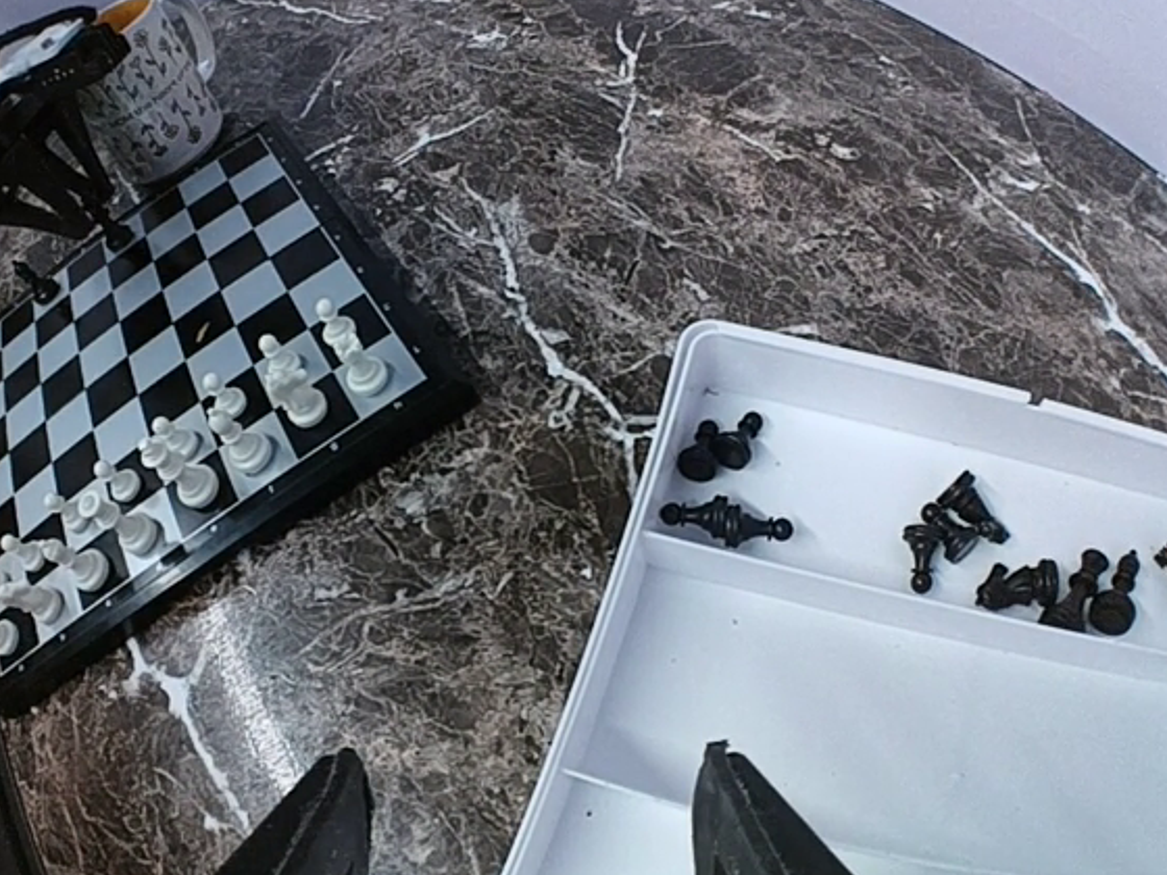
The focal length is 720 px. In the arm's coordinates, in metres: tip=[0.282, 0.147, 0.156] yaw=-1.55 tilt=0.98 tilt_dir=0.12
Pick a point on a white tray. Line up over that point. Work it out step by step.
White tray: at (1003, 769)
Where the gripper would land: (600, 797)
Offset right in the picture ≈ 0.142 m
Offset up in the picture ≈ -0.009 m (measured parallel to the ground, though from here the point appears above the landing spot)
Picture right, in the arm's axes = (cos(yaw), sin(yaw)) = (cos(-1.55), sin(-1.55)) = (0.021, -1.000)
Picture up, in the arm's axes = (-sin(yaw), cos(yaw)) = (1.000, 0.021)
Move = offset right * picture right + offset up * picture up = 0.142 * (0.021, -1.000) + (-0.009) * (1.000, 0.021) = (-0.006, -0.142) m
New position = tip + move = (0.282, 0.147) + (-0.006, -0.142) = (0.276, 0.005) m
Length of the move = sqrt((-0.006)^2 + (-0.142)^2) = 0.142 m
Lined up to begin with (within 0.02 m)? 0.142 >= 0.02, so no
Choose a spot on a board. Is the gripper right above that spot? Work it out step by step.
Board: at (230, 261)
Where the gripper would land: (600, 797)
Offset right in the picture ≈ -0.187 m
Offset up in the picture ≈ 0.259 m
Picture right, in the arm's axes = (cos(yaw), sin(yaw)) = (cos(-1.55), sin(-1.55)) = (0.021, -1.000)
Picture up, in the arm's axes = (-sin(yaw), cos(yaw)) = (1.000, 0.021)
Move = offset right * picture right + offset up * picture up = -0.187 * (0.021, -1.000) + 0.259 * (1.000, 0.021) = (0.255, 0.192) m
New position = tip + move = (0.282, 0.147) + (0.255, 0.192) = (0.537, 0.339) m
Length of the move = sqrt(0.255^2 + 0.192^2) = 0.319 m
Lined up (within 0.02 m)? 0.319 >= 0.02, so no
